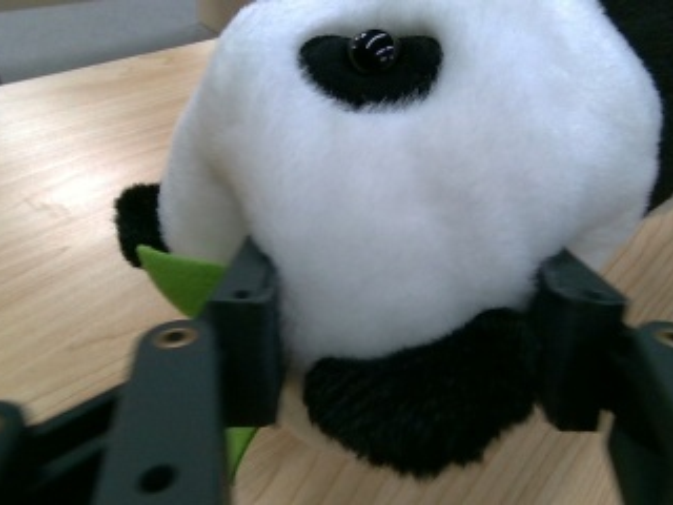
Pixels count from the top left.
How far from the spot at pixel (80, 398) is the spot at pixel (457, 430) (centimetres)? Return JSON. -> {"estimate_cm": 15.3}
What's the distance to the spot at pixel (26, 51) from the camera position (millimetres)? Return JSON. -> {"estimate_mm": 1396}
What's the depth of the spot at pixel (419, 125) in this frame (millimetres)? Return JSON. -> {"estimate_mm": 93}
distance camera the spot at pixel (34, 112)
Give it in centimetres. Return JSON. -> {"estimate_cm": 31.5}
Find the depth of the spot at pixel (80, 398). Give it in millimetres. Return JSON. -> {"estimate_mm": 178}
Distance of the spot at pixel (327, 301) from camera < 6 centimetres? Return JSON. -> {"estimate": false}
